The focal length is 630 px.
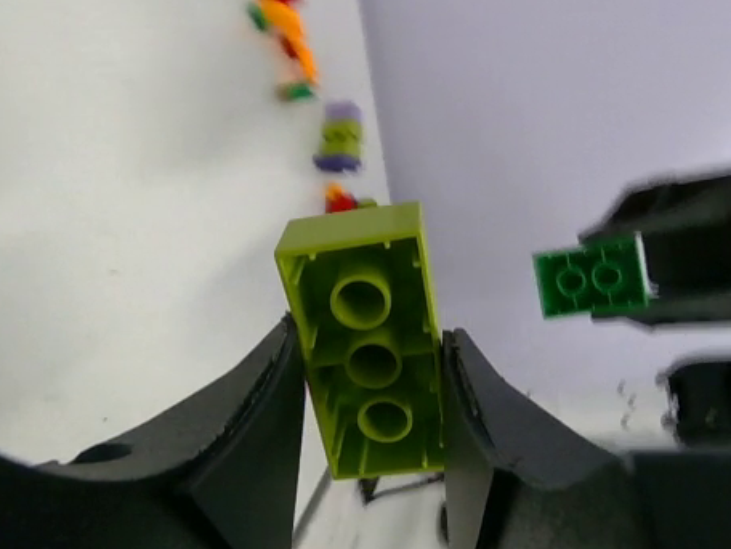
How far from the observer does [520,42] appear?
841mm

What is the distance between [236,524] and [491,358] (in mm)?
987

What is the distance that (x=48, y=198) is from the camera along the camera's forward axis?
303 millimetres

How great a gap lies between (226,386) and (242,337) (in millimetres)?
367

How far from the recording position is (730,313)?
0.295 metres

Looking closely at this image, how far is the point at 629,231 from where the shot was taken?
0.289m

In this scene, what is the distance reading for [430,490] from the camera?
96.5cm

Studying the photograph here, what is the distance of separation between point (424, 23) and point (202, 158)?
0.553 metres

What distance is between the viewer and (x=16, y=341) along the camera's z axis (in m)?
0.282

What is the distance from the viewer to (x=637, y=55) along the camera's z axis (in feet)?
2.637

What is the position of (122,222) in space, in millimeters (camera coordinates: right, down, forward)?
(-133, -29, 351)

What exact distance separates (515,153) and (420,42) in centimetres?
20.8

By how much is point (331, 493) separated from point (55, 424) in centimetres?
35.1

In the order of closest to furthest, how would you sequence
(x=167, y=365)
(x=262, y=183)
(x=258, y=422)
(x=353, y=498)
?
(x=258, y=422) < (x=167, y=365) < (x=262, y=183) < (x=353, y=498)

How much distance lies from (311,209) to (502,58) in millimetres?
425

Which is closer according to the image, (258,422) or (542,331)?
(258,422)

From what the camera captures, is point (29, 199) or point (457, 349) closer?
point (457, 349)

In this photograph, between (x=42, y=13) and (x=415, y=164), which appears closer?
(x=42, y=13)

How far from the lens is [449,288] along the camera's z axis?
1.010m

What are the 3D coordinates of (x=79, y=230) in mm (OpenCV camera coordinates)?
(-143, -22, 320)

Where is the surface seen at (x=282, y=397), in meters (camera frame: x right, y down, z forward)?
(-0.014, 0.022, 0.113)

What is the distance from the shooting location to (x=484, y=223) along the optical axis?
95.3 cm

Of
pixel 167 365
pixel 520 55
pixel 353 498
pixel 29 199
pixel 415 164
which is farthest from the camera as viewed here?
pixel 415 164
